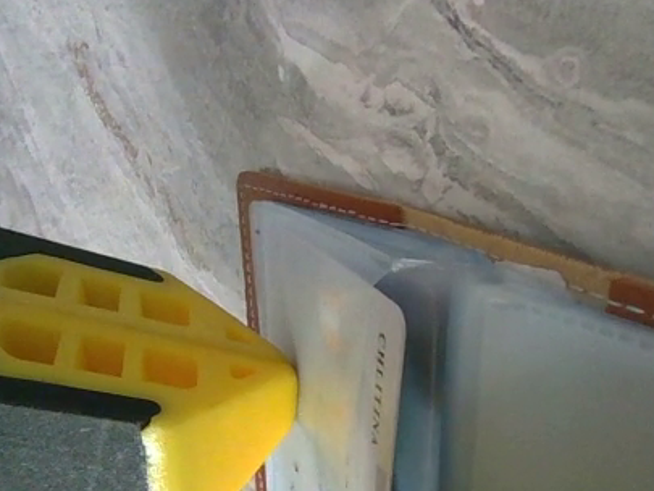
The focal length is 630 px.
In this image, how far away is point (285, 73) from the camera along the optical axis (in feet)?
0.427

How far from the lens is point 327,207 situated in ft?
0.409

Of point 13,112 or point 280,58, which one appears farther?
point 13,112

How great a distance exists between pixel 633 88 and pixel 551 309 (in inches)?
1.05

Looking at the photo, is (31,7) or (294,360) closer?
(294,360)

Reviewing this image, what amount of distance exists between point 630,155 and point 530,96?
0.016 metres

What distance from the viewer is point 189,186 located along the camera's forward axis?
0.603ft

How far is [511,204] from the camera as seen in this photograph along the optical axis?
0.292 feet

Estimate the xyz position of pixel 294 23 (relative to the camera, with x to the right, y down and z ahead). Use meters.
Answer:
(-0.006, -0.042, 0.124)

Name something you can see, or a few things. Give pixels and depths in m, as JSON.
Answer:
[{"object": "whitish card", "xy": [346, 383], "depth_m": 0.104}]

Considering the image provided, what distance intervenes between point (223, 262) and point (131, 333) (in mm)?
62

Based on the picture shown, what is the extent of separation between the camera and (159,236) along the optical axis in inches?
8.52

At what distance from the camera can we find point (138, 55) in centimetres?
19.4

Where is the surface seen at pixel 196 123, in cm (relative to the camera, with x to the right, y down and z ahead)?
(-3.4, -3.2, 17.1)

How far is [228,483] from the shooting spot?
0.116 m

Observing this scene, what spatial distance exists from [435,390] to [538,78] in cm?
4.4

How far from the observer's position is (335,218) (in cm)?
12.0

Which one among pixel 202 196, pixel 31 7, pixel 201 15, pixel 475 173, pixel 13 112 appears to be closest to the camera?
pixel 475 173
